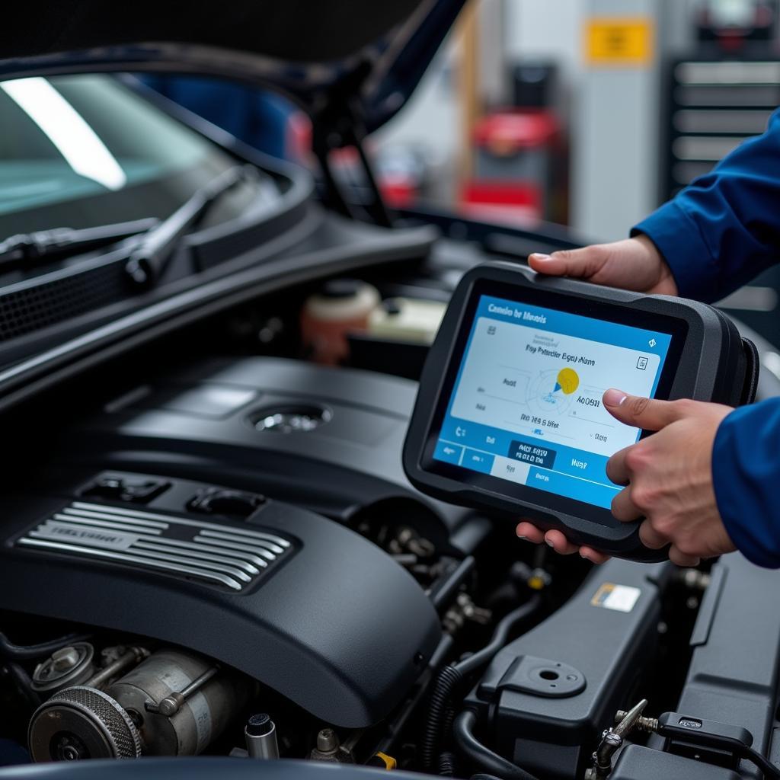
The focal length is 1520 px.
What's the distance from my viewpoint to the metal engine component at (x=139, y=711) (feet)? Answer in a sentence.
Along the camera's viewing axis, the metal engine component at (x=139, y=711) is 3.9 feet out.
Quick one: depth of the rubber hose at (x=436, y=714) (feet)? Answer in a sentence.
Seen from the camera, the rubber hose at (x=436, y=714) lies at a depth of 4.0 feet.
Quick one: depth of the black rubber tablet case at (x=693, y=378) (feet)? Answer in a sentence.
From the lens, the black rubber tablet case at (x=693, y=378) is about 4.0 feet away.
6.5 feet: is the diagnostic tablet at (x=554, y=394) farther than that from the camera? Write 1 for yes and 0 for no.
0
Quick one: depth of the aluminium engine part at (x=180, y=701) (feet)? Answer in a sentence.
The depth at the aluminium engine part at (x=180, y=701) is 3.8 feet.
